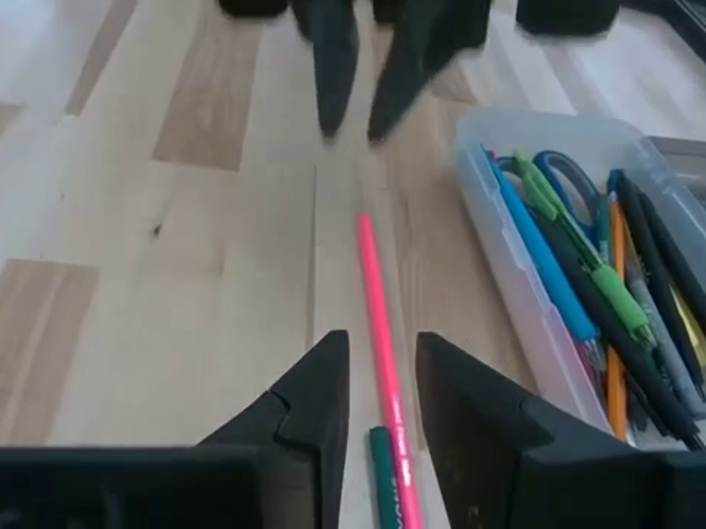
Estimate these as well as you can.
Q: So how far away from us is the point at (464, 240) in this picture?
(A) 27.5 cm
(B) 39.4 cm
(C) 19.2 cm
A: (A) 27.5 cm
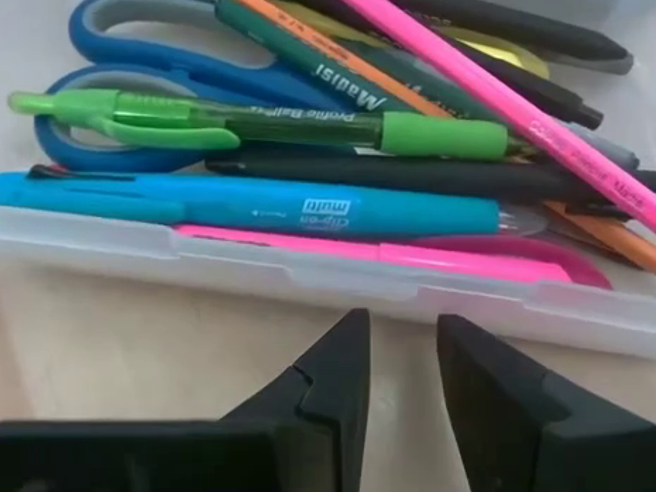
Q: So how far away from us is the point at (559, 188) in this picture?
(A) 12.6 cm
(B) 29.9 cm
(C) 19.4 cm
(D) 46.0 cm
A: (A) 12.6 cm
